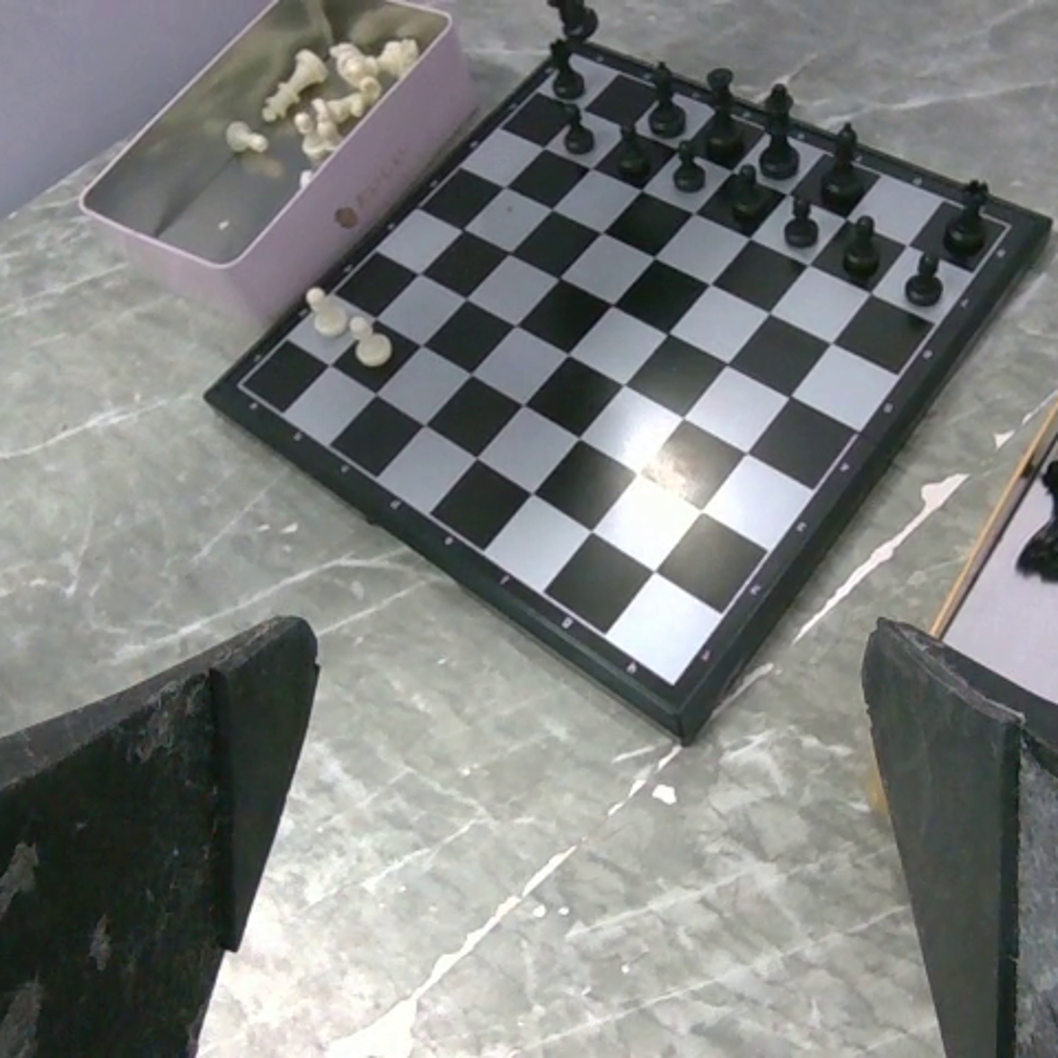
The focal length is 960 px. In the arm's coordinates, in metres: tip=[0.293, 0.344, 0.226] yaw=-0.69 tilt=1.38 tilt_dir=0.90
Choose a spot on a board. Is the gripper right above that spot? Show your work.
Board: at (622, 430)
Where the gripper would land: (696, 871)
Error right in the image ≈ -0.024 m
Error up in the image ≈ 0.175 m
Image right, in the arm's axes = (cos(yaw), sin(yaw)) = (cos(-0.69), sin(-0.69)) = (0.771, -0.637)
Image up, in the arm's axes = (-sin(yaw), cos(yaw)) = (0.637, 0.771)
Move = error right · image right + error up · image up = -0.024 · (0.771, -0.637) + 0.175 · (0.637, 0.771) = (0.093, 0.150) m
Goal = tip + move = (0.293, 0.344) + (0.093, 0.150) = (0.386, 0.494) m
Distance to move = √(0.093² + 0.150²) = 0.176 m
Lined up (within 0.02 m)? 0.176 ≥ 0.02, so no
